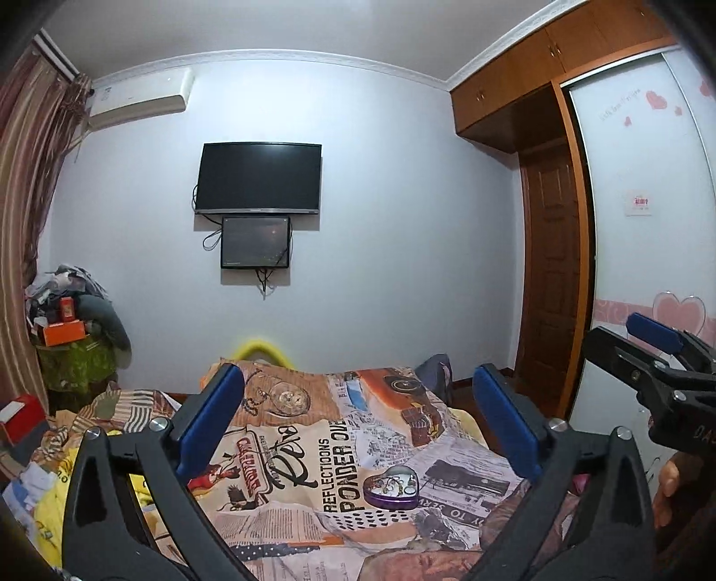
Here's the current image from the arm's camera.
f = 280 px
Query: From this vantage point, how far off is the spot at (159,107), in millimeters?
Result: approx. 1160 millimeters
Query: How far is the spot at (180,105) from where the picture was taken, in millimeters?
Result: approx. 1216 millimeters
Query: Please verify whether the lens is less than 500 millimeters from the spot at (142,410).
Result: nope
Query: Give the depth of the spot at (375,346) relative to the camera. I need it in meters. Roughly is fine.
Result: approx. 1.78 meters
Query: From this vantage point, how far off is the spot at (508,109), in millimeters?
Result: approx. 1322 millimeters
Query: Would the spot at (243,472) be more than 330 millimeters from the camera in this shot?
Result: yep
